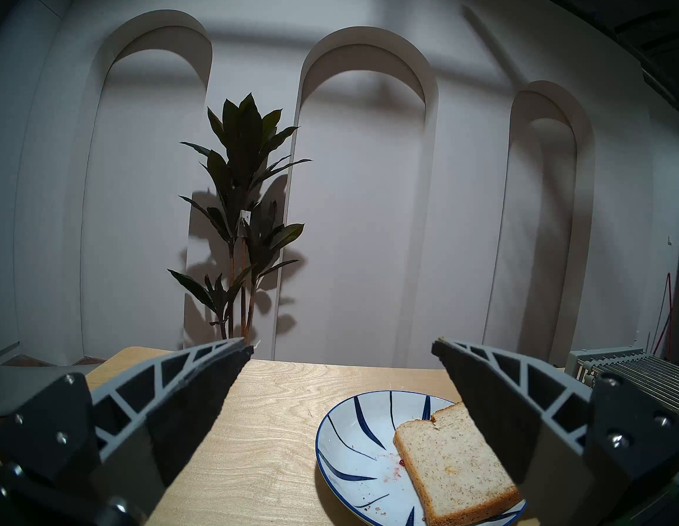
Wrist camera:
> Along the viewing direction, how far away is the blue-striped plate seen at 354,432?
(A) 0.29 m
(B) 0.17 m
(A)
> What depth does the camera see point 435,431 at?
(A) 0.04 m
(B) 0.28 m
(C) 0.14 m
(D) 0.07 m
(B)
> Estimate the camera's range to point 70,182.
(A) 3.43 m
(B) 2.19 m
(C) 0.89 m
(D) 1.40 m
(D)
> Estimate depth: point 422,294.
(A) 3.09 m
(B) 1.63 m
(B)
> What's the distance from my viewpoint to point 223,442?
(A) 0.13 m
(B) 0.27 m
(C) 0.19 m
(B)
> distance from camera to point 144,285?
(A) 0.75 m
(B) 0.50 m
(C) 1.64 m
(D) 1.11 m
(C)
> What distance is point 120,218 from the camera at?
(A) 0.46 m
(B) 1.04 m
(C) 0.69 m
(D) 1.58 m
(D)
